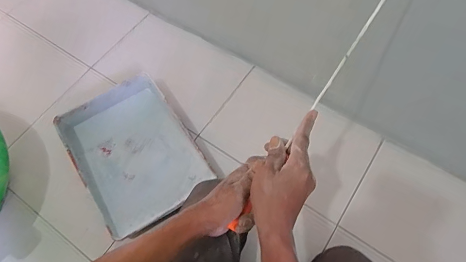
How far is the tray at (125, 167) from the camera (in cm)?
84.7
